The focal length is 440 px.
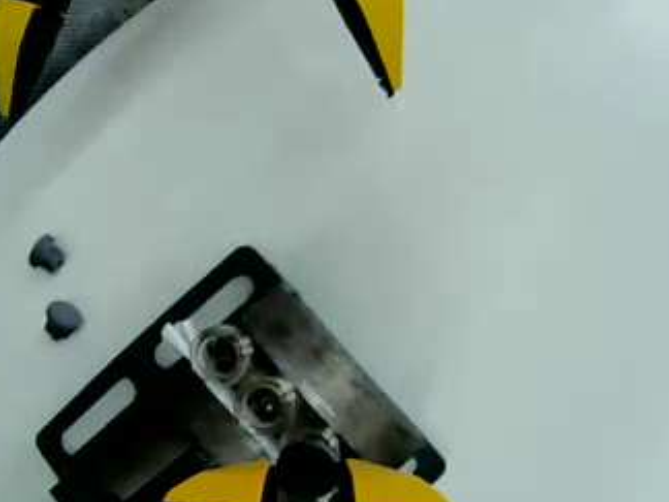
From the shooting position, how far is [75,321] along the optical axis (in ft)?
0.593

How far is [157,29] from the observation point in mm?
224

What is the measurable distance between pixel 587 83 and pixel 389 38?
170mm

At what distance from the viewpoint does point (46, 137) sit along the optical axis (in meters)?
0.207

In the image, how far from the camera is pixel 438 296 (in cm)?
19.8

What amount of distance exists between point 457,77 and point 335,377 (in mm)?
173

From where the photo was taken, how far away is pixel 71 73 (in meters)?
0.216

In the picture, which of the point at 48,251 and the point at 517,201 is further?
the point at 517,201

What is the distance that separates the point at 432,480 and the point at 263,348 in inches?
4.01

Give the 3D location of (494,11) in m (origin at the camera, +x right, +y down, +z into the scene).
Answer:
(0.105, -0.152, 0.237)

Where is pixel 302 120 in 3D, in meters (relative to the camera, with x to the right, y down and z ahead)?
(-0.015, -0.065, 0.213)

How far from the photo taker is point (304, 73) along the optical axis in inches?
8.64

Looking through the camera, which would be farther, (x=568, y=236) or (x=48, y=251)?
(x=568, y=236)

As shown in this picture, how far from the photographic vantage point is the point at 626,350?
196mm

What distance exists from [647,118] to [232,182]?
265 mm

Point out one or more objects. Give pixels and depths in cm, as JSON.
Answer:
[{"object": "dark rubber stopper", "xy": [308, 467], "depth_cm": 11.6}]

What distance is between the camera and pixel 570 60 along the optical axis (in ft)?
0.762
